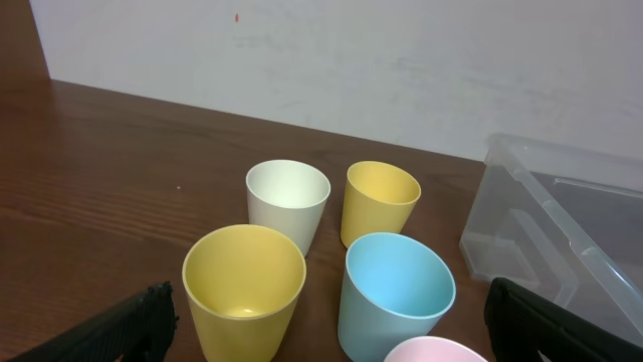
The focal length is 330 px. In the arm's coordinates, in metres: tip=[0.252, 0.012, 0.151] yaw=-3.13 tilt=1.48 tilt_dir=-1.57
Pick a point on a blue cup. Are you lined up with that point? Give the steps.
Blue cup: at (398, 287)
Where the gripper would land if lowered straight down: below the picture
Error right in the picture ~ 0.088 m
Error up in the picture ~ 0.123 m
Picture right, in the arm's axes = (cos(yaw), sin(yaw)) = (cos(-3.13), sin(-3.13)) = (-1.000, -0.012)
Picture up, in the arm's axes = (-sin(yaw), cos(yaw)) = (0.012, -1.000)
Move = error right * picture right + error up * picture up = 0.088 * (-1.000, -0.012) + 0.123 * (0.012, -1.000) = (-0.087, -0.124) m
Target = tip + move = (0.252, 0.012) + (-0.087, -0.124) = (0.165, -0.112) m
Length of the move = sqrt((-0.087)**2 + (-0.124)**2) = 0.151 m
Lined up (within 0.02 m)? 0.151 >= 0.02, so no
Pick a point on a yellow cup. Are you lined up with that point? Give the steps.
Yellow cup: at (244, 264)
Where the gripper would land if lowered straight down: below the picture
Error right in the picture ~ -0.039 m
Error up in the picture ~ 0.115 m
Picture right, in the arm's axes = (cos(yaw), sin(yaw)) = (cos(-3.13), sin(-3.13)) = (-1.000, -0.012)
Picture up, in the arm's axes = (-sin(yaw), cos(yaw)) = (0.012, -1.000)
Move = error right * picture right + error up * picture up = -0.039 * (-1.000, -0.012) + 0.115 * (0.012, -1.000) = (0.040, -0.115) m
Target = tip + move = (0.252, 0.012) + (0.040, -0.115) = (0.292, -0.103) m
Length of the move = sqrt(0.040**2 + (-0.115)**2) = 0.122 m
Lined up (within 0.02 m)? 0.122 >= 0.02, so no
